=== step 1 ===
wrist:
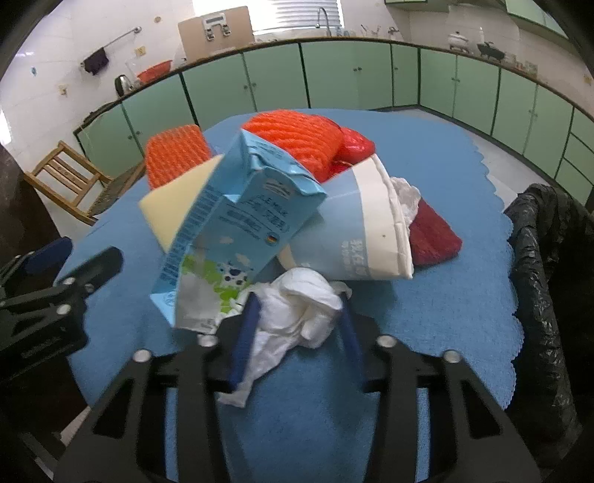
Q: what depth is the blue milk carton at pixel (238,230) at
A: 9.8 centimeters
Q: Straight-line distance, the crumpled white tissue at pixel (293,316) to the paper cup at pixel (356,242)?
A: 4.6 centimeters
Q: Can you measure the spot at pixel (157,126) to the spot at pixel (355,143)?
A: 145.8 centimeters
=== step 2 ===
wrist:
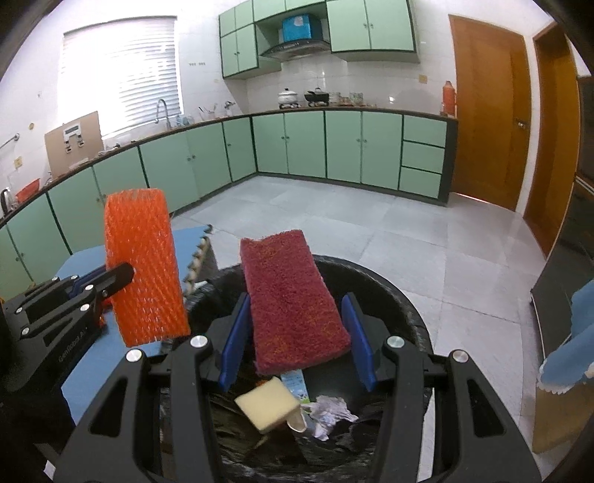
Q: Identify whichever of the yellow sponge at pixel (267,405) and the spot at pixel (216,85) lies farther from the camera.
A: The spot at pixel (216,85)
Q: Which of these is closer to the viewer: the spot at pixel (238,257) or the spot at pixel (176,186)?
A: The spot at pixel (238,257)
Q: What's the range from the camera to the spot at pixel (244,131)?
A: 212.7 centimeters
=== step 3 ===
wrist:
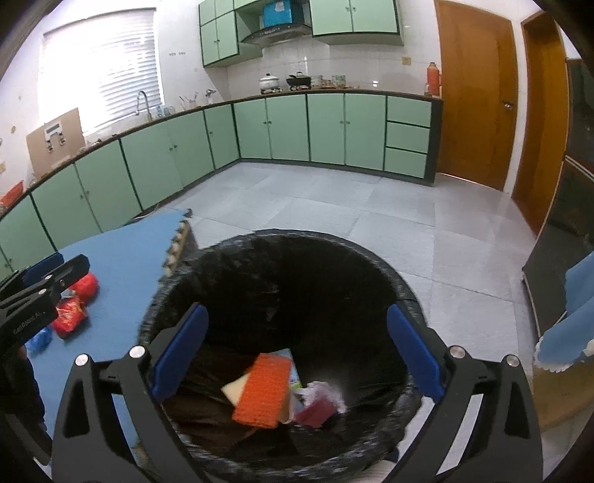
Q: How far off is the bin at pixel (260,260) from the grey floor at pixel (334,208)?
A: 112.7 centimeters
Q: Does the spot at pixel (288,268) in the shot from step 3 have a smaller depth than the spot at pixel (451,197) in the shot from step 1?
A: No
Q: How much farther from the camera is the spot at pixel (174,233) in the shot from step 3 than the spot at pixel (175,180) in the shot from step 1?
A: 24.8 centimeters
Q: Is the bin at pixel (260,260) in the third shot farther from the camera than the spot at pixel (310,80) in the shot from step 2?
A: No
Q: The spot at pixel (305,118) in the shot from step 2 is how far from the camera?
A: 182.8 centimeters
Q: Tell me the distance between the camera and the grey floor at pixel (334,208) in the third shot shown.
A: 139.0 centimeters
